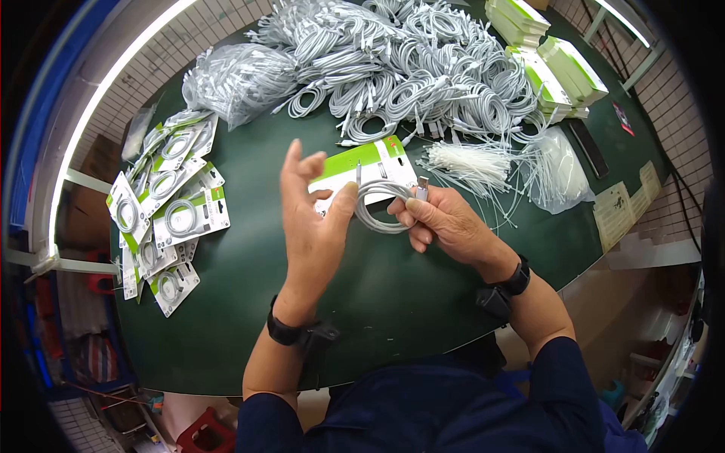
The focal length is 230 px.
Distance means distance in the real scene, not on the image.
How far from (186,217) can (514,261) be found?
22.73 inches

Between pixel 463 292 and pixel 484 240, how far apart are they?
16.1 centimetres

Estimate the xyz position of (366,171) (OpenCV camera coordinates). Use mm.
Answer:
(9, -112, 386)

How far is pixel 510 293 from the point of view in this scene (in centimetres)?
27.7

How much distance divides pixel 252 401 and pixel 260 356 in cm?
8.0

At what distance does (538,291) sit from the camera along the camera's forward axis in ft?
0.86

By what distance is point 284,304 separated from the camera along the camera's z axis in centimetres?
25.1

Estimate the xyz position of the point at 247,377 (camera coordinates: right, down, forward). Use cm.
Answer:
(-17.6, 21.6, 28.0)

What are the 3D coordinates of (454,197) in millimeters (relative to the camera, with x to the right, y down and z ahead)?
(110, -48, 262)

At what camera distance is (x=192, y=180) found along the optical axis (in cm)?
43.4

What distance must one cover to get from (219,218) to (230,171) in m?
0.12

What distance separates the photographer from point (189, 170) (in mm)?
394

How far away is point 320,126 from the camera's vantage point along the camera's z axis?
434mm

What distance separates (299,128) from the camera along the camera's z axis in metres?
0.44

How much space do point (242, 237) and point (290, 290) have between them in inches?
10.09

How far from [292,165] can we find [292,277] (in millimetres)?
123

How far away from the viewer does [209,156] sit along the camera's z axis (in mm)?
463

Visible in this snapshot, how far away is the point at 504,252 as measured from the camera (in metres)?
0.26
